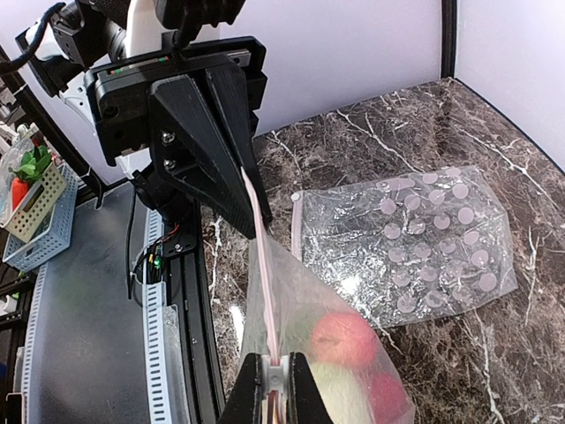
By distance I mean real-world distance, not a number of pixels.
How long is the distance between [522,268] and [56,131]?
37.80 inches

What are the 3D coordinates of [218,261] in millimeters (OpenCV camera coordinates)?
(-94, 82, 500)

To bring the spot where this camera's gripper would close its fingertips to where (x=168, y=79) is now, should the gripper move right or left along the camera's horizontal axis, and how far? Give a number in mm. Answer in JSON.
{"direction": "left", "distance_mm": 48}

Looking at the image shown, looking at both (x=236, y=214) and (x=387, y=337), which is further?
(x=387, y=337)

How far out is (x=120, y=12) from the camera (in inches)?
5.38

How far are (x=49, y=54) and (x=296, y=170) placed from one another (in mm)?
476

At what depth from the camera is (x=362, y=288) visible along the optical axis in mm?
406

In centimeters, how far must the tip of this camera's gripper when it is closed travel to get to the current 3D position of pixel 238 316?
35.4

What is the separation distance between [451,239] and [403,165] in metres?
0.180

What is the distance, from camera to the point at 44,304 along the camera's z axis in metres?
0.544

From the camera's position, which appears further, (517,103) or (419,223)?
(517,103)

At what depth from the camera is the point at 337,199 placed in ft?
1.656

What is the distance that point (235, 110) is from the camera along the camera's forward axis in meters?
0.131

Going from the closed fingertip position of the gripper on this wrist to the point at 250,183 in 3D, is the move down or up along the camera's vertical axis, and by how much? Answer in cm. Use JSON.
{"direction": "up", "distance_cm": 6.4}

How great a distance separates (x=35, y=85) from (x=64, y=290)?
1.520ft

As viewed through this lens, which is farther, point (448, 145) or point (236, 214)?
point (448, 145)

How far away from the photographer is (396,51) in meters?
0.632

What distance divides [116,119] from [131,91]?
16mm

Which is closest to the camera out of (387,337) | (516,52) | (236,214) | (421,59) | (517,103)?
(236,214)

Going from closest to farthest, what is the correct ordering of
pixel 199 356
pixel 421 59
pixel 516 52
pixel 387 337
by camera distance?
pixel 387 337 < pixel 199 356 < pixel 516 52 < pixel 421 59

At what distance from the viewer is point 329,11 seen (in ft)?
1.774

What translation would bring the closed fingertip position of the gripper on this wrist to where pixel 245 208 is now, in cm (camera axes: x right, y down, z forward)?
(-1.2, -5.4, 3.3)

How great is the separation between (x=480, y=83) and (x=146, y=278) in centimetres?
87.4

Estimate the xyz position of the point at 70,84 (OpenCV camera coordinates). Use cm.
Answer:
(-31.1, -19.6, 36.1)

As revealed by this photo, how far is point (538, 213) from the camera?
37.9 cm

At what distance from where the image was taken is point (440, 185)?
42.9cm

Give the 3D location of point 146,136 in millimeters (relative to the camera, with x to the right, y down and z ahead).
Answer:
(-70, -42, 153)
